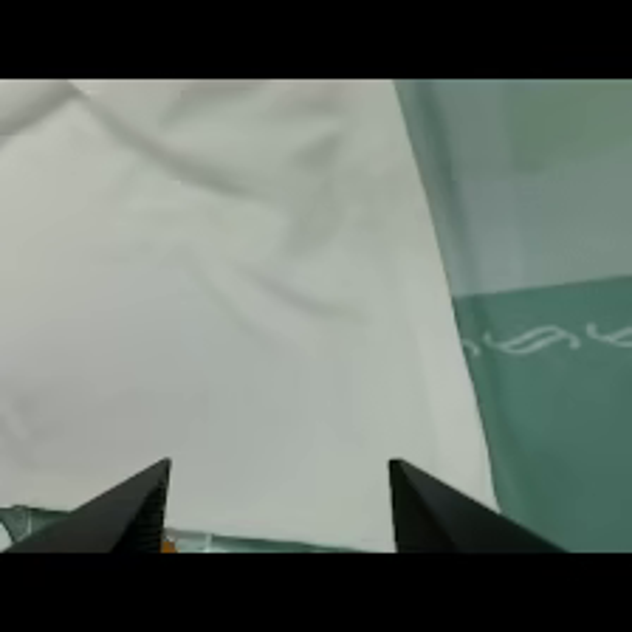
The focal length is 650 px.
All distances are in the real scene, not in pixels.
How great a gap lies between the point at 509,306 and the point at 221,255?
137 mm

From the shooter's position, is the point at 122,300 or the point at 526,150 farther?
the point at 122,300

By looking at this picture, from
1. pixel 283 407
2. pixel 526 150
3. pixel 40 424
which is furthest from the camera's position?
pixel 40 424

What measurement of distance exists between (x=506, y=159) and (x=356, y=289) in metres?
0.08

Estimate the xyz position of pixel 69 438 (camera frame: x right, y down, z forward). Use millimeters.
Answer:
(-130, 55, 408)

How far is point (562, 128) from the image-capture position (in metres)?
0.21

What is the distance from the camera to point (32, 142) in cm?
36.4

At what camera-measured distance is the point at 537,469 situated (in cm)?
24.3

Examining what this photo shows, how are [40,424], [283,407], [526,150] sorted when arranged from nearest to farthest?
1. [526,150]
2. [283,407]
3. [40,424]

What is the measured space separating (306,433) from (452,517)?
0.15m

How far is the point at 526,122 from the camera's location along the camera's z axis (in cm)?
21.7

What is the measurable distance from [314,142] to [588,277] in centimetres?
11.9

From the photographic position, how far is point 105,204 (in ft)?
1.14

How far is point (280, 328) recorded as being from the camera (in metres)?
0.30

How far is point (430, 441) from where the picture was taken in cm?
26.4

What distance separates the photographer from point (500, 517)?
150mm

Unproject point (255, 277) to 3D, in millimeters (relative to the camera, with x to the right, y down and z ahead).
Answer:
(-9, -34, 301)

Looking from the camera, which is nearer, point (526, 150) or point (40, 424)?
point (526, 150)

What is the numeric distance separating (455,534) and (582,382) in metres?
0.11

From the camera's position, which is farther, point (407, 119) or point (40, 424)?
point (40, 424)

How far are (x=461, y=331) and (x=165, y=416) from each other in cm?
17.4

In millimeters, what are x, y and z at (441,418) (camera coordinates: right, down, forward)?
(67, 27, 259)

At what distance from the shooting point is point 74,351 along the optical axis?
15.12 inches
